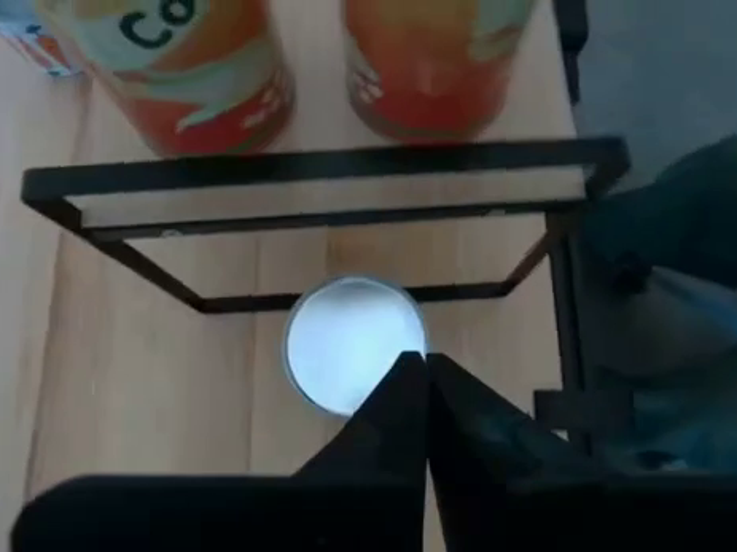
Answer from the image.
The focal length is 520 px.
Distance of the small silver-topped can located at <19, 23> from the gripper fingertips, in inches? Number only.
15.3

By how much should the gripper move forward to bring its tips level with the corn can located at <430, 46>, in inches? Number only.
2.6

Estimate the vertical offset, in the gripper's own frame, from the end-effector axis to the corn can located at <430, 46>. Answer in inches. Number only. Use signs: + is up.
2.8

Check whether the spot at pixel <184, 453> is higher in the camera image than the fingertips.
no

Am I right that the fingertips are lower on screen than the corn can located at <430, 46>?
yes

